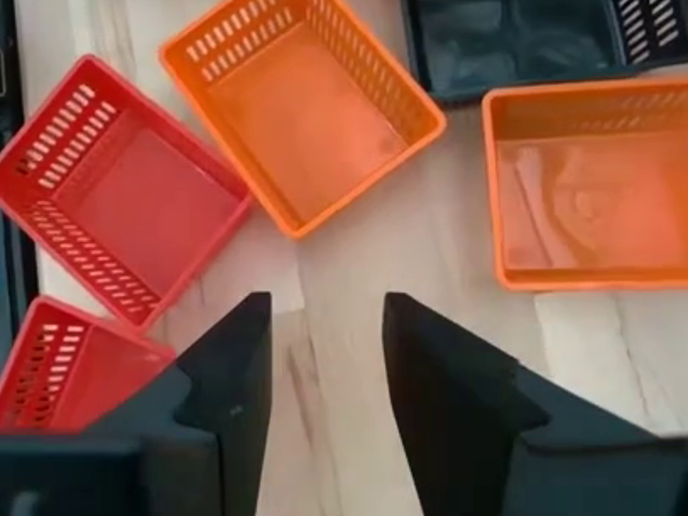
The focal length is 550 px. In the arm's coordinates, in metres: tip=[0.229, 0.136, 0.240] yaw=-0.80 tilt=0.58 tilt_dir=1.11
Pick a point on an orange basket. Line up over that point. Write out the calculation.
Orange basket: at (315, 110)
Going straight down, the gripper lands at: (380, 322)
Offset right in the image: about -0.041 m
Offset up in the image: about 0.149 m
Image right, in the arm's axes = (cos(yaw), sin(yaw)) = (cos(-0.80), sin(-0.80)) = (0.697, -0.717)
Image up, in the arm's axes = (-sin(yaw), cos(yaw)) = (0.717, 0.697)
Move = offset right * image right + offset up * image up = -0.041 * (0.697, -0.717) + 0.149 * (0.717, 0.697) = (0.078, 0.133) m
Goal = tip + move = (0.229, 0.136) + (0.078, 0.133) = (0.307, 0.269) m
Distance to move = sqrt(0.078^2 + 0.133^2) = 0.154 m
Lined up before the move (within 0.02 m)? 0.154 >= 0.02, so no
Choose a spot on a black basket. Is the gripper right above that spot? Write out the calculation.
Black basket: at (545, 0)
Going straight down, the gripper lands at: (380, 322)
Offset right in the image: about 0.119 m
Offset up in the image: about 0.216 m
Image right, in the arm's axes = (cos(yaw), sin(yaw)) = (cos(-0.80), sin(-0.80)) = (0.697, -0.717)
Image up, in the arm's axes = (-sin(yaw), cos(yaw)) = (0.717, 0.697)
Move = offset right * image right + offset up * image up = 0.119 * (0.697, -0.717) + 0.216 * (0.717, 0.697) = (0.238, 0.065) m
Goal = tip + move = (0.229, 0.136) + (0.238, 0.065) = (0.467, 0.201) m
Distance to move = sqrt(0.238^2 + 0.065^2) = 0.247 m
Lined up (within 0.02 m)? 0.247 >= 0.02, so no
